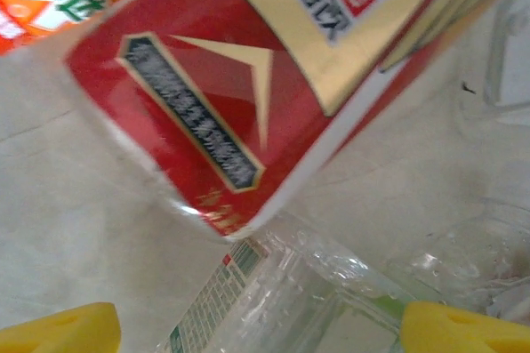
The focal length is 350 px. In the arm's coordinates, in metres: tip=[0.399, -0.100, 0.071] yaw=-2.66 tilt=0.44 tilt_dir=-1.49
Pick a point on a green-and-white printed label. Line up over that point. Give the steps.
Green-and-white printed label: at (204, 314)
Where the gripper would land: (237, 269)
Offset right in the image ≈ -0.014 m
Offset up in the image ≈ -0.018 m
Image right, in the arm's axes = (cos(yaw), sin(yaw)) = (cos(-2.66), sin(-2.66)) = (-0.886, -0.463)
Image up, in the arm's axes = (-sin(yaw), cos(yaw)) = (0.463, -0.886)
Move = offset right · image right + offset up · image up = -0.014 · (-0.886, -0.463) + (-0.018) · (0.463, -0.886) = (0.004, 0.022) m
New position = tip + move = (0.399, -0.100) + (0.004, 0.022) = (0.403, -0.078) m
Distance to move = √(0.004² + 0.022²) = 0.022 m
Lined up already (within 0.02 m)? 0.022 ≥ 0.02, so no
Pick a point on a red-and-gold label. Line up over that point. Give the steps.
Red-and-gold label: at (210, 90)
Where the gripper would land: (237, 269)
Offset right in the image ≈ -0.014 m
Offset up in the image ≈ 0.056 m
Image right, in the arm's axes = (cos(yaw), sin(yaw)) = (cos(-2.66), sin(-2.66)) = (-0.886, -0.463)
Image up, in the arm's axes = (-sin(yaw), cos(yaw)) = (0.463, -0.886)
Move = offset right · image right + offset up · image up = -0.014 · (-0.886, -0.463) + 0.056 · (0.463, -0.886) = (0.038, -0.043) m
New position = tip + move = (0.399, -0.100) + (0.038, -0.043) = (0.437, -0.143) m
Distance to move = √(0.038² + (-0.043)²) = 0.057 m
Lined up already (within 0.02 m)? 0.057 ≥ 0.02, so no
